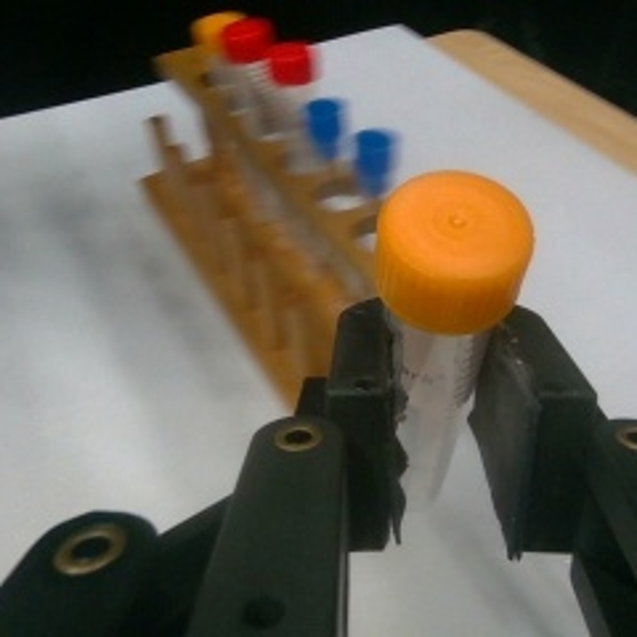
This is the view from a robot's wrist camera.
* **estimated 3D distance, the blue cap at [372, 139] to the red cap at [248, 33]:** 8 cm
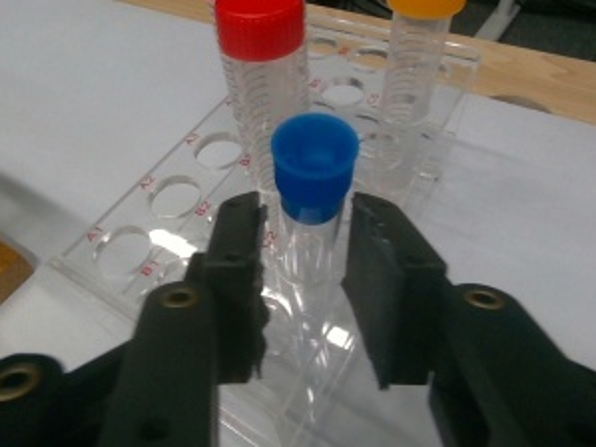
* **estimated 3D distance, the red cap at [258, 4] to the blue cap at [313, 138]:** 4 cm
